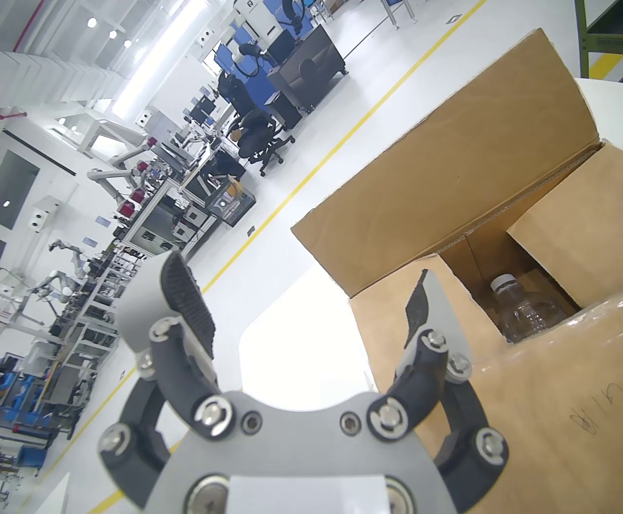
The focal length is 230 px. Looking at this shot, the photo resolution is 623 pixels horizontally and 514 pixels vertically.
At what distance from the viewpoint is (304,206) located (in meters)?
1.992

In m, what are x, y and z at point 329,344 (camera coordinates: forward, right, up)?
(0.413, 0.048, -0.152)

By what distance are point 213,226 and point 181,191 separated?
2.211ft

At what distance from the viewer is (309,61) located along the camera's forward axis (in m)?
2.781

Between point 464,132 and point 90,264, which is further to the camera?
point 90,264

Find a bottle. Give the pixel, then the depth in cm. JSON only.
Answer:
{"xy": [522, 306], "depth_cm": 26.1}

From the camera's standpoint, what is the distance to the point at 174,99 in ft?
14.805

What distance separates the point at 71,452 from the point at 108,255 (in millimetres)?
3110

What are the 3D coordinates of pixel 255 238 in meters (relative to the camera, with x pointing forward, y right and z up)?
(2.297, -0.466, 0.203)

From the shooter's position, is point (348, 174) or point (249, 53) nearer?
point (348, 174)

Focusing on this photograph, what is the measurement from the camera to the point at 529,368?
6.15 inches

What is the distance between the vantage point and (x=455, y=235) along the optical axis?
263mm

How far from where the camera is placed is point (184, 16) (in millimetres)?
4131

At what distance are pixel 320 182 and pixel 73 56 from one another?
222.78 inches

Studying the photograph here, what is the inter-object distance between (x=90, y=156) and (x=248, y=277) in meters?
4.609

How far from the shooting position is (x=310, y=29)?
9.682 ft

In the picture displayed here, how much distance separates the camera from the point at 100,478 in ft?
6.448

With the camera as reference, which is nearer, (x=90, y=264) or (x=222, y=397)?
(x=222, y=397)
